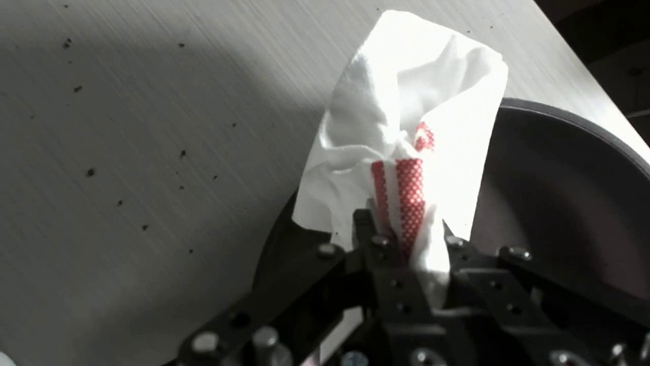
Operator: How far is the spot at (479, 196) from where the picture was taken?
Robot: 302 mm
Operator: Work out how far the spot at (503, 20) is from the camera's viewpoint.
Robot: 300 mm
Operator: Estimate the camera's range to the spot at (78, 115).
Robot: 303 mm
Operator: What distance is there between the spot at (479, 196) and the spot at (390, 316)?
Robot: 243 mm
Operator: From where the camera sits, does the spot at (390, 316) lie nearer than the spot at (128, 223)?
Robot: Yes
